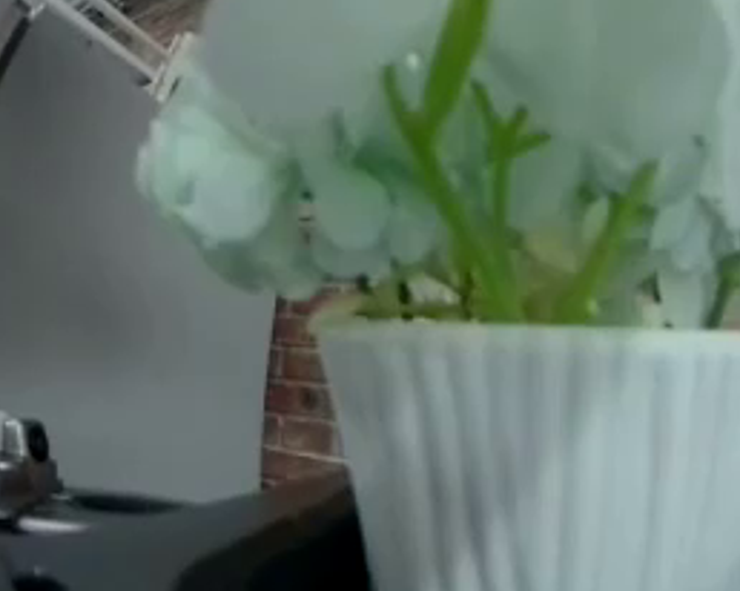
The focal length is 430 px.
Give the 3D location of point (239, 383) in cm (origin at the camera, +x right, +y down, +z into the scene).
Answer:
(-20.3, 13.3, 71.4)

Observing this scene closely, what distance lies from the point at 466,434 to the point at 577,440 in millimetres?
14

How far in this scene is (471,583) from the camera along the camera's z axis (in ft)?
0.18

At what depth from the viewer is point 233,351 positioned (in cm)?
70.1

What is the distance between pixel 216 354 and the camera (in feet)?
2.22

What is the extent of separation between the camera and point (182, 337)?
627 mm

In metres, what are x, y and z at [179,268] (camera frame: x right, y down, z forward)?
(-0.256, -0.032, 0.616)

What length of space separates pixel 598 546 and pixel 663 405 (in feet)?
0.07

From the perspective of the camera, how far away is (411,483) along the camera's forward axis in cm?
5.8

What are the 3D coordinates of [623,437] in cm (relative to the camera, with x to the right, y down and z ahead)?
(2.9, 1.8, 4.5)

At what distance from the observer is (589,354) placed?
0.04 meters

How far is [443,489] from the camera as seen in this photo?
5.6cm

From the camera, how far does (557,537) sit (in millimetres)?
50

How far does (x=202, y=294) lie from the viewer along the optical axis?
649mm
